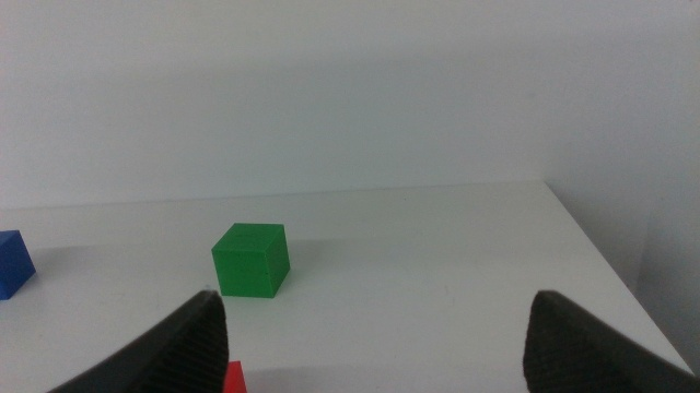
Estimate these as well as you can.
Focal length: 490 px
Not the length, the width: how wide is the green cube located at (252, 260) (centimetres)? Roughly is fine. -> Something like 7cm.
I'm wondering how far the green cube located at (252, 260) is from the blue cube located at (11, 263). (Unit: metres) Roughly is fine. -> It comes to 0.25m.
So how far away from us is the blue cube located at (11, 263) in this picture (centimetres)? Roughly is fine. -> I'd say 49cm.
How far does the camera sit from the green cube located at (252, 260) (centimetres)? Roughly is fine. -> 44cm from the camera.
